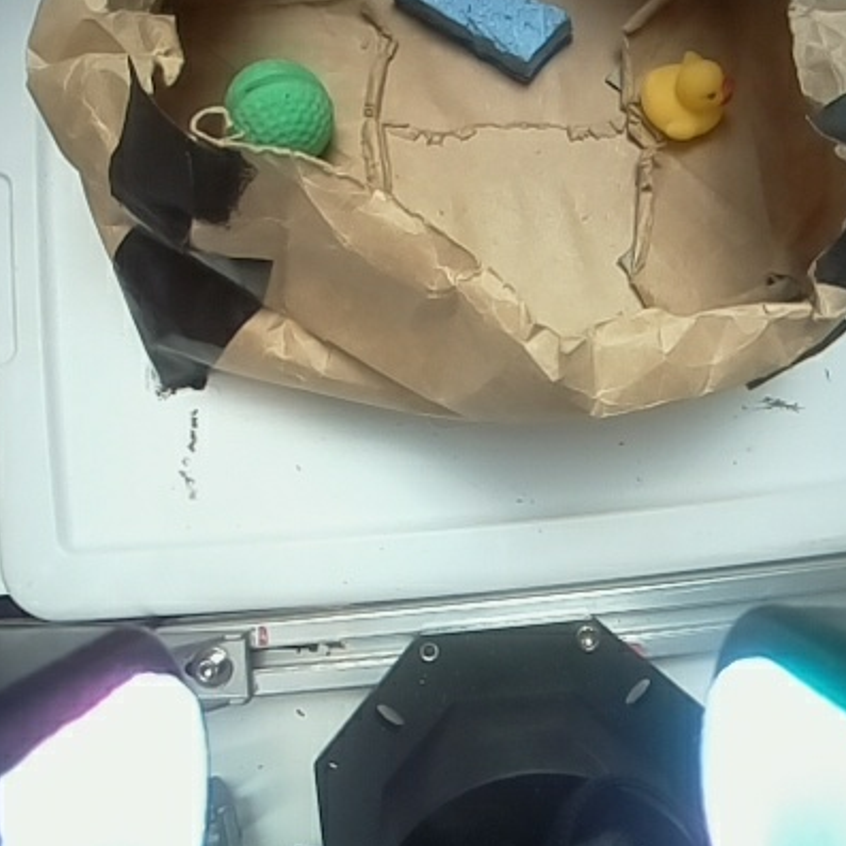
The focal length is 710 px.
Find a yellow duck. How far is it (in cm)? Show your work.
Position in the image: (685, 99)
Opposite edges: (660, 69), (716, 125)
Apparent size = √((716 - 660)² + (125 - 69)²) = 79 px
Physical size ≈ 3.1 cm
Depth = focal length × physical size / apparent size = 710 × 3.1 / 79 = 27.9 cm
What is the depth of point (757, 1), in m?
0.273
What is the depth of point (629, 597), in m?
0.279
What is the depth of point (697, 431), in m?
0.282
